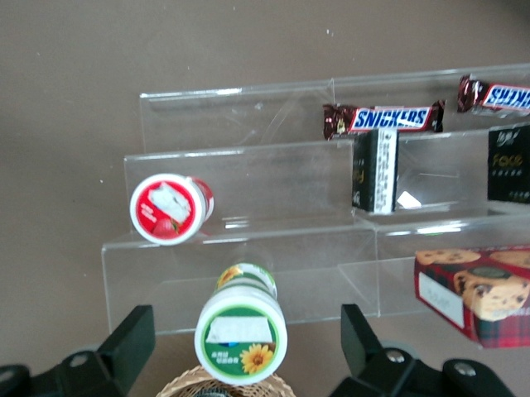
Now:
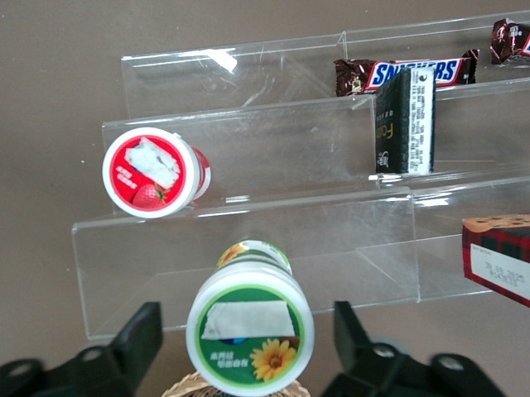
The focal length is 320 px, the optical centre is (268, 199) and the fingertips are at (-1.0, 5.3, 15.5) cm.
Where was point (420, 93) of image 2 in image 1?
[385, 149]
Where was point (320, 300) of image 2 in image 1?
[298, 312]
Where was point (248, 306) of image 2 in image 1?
[239, 320]
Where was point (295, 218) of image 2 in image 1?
[281, 246]
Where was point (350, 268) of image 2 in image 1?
[324, 288]
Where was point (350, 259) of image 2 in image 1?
[325, 280]
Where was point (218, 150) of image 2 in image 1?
[220, 182]
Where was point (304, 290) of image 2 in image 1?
[283, 307]
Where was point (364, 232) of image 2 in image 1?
[336, 260]
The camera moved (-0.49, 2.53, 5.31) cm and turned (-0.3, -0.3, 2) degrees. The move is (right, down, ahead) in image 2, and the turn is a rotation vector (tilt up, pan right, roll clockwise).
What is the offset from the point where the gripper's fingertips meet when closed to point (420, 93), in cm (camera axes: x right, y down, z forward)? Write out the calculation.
In image 1: (385, 149)
Lens distortion: small
With the camera's turn undone = (385, 149) rotated by (0.3, 0.3, -2) degrees = (385, 143)
Parallax in y = 143 - 93 = 50 px
Pixels from centre = 143 - 199 = -56 px
Depth = (focal length · move down - pixels from centre · move ahead) / parallax = (320 · 2.53 - (-56) · 5.31) / 50 = (809.6 - (-297.36)) / 50 = 1106.96 / 50 = 22.1 cm
Right of the camera = (x - centre x) · depth / focal length = (420 - 268) · 22.1 / 320 = 10.5 cm
Down from the camera = (y - centre y) · depth / focal length = (93 - 199) · 22.1 / 320 = -7.3 cm
From the fingertips = (right, down, depth) - fingertips = (10.5, -7.3, 22.1) - (-1.0, 5.3, 15.5) = (11.5, -12.6, 6.6) cm
Is that point where the fingertips would close? no
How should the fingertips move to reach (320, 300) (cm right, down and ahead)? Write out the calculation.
In image 1: (298, 312)
Lens distortion: small
With the camera's turn undone = (298, 312) rotated by (0.3, 0.3, -2) degrees = (304, 309)
Parallax in x = 304 - 320 = -16 px
Pixels from centre = 304 - 268 = 36 px
Depth = (focal length · move right - pixels from centre · move ahead) / parallax = (320 · (-0.49) - 36 · 5.31) / (-16) = (-156.8 - 191.16) / (-16) = -347.96 / (-16) = 21.7 cm
Right of the camera = (x - centre x) · depth / focal length = (320 - 268) · 21.7 / 320 = 3.5 cm
Down from the camera = (y - centre y) · depth / focal length = (300 - 199) · 21.7 / 320 = 6.8 cm
From the fingertips = (right, down, depth) - fingertips = (3.5, 6.8, 21.7) - (-1.0, 5.3, 15.5) = (4.5, 1.5, 6.2) cm
Is that point where the fingertips would close? no
